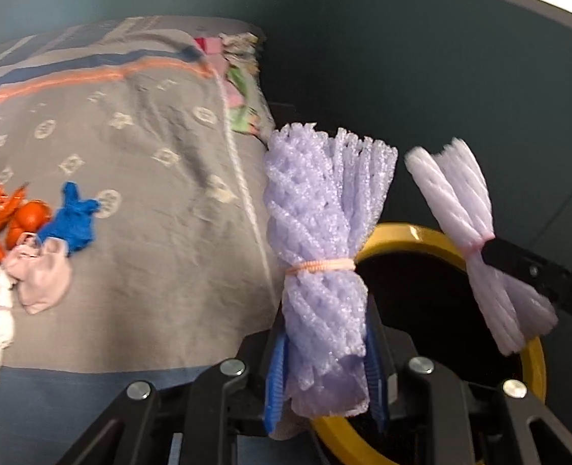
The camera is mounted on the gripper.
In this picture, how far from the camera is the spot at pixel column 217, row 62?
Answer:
67.5 cm
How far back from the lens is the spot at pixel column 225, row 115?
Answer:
51.4 cm
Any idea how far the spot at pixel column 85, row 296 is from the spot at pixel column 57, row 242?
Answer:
6.6 cm
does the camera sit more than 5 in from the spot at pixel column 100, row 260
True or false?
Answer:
true
